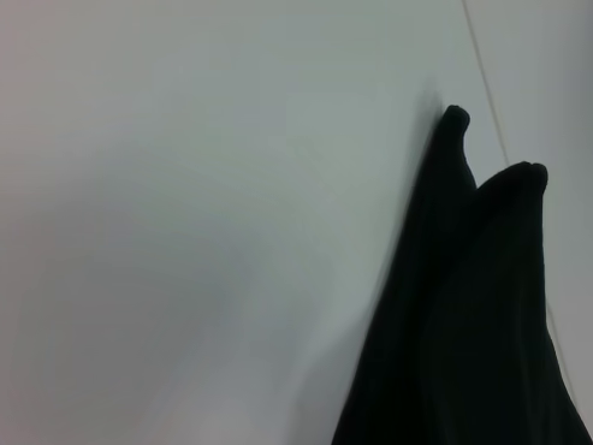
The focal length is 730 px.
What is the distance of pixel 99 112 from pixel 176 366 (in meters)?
0.06

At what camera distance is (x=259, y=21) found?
0.652 feet

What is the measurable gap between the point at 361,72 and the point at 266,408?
128 millimetres

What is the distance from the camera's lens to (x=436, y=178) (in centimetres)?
29.7

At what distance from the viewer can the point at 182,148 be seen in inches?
6.43

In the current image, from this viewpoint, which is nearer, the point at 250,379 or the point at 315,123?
the point at 250,379

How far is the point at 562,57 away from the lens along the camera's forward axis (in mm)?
607

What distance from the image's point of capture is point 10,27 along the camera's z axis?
0.12m

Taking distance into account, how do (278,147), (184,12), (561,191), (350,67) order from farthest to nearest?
1. (561,191)
2. (350,67)
3. (278,147)
4. (184,12)

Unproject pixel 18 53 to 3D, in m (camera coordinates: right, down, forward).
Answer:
(-0.048, -0.029, 0.126)

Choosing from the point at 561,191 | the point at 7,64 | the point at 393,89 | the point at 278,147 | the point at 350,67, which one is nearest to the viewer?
the point at 7,64

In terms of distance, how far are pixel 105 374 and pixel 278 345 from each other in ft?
0.20

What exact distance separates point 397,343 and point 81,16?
0.15 m

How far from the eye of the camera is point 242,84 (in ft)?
0.62

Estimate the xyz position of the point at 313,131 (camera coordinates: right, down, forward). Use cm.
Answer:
(0.5, -2.7, 22.0)

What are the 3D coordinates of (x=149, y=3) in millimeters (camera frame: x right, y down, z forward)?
(-32, -48, 158)

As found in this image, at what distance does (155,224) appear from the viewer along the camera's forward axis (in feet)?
0.50

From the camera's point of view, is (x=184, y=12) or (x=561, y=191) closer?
(x=184, y=12)

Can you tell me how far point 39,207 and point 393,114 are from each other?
0.586ft

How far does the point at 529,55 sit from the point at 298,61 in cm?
33.2

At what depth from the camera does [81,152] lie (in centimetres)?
13.7

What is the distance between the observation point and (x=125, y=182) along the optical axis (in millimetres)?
146

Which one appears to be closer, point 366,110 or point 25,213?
point 25,213
